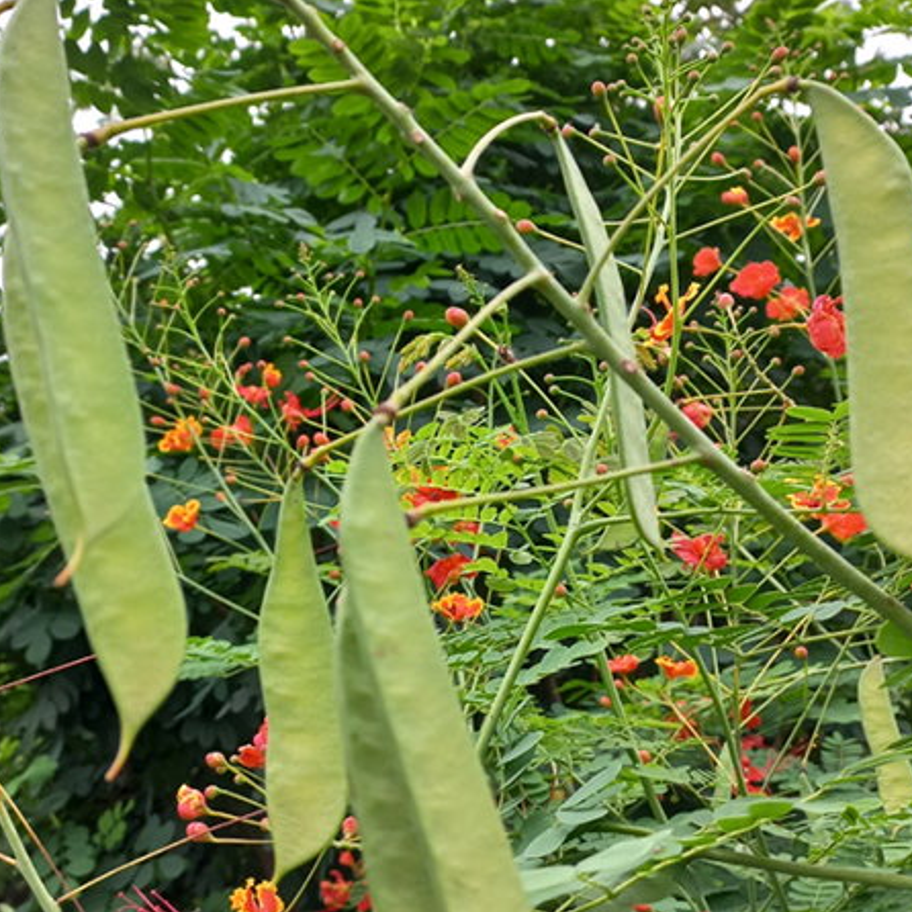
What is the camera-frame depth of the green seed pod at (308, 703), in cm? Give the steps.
Edge pixels: (283, 496), (316, 856)
Real size across the line of sight ≈ 7.6 cm
Apparent size = √((316 − 283)² + (856 − 496)²) = 362 px
Focal length ≈ 1490 px
Distance from the camera = focal length × real size ÷ apparent size = 1490 × 7.6 ÷ 362 = 31.3 cm
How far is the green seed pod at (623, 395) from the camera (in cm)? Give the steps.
Edge pixels: (568, 146), (652, 544)
Real size across the line of sight ≈ 10.0 cm
Apparent size = √((652 − 568)² + (544 − 146)²) = 407 px
Distance from the camera = focal length × real size ÷ apparent size = 1490 × 10.0 ÷ 407 = 36.6 cm
